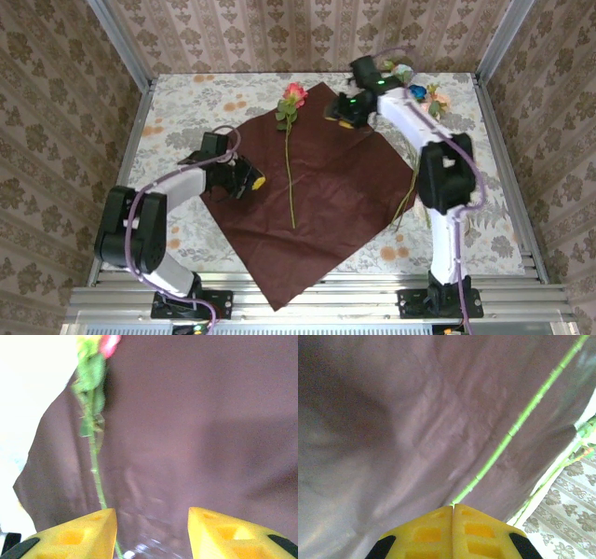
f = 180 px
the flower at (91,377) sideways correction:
72 mm to the left
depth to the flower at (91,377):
224 mm
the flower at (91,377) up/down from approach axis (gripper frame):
55 mm up
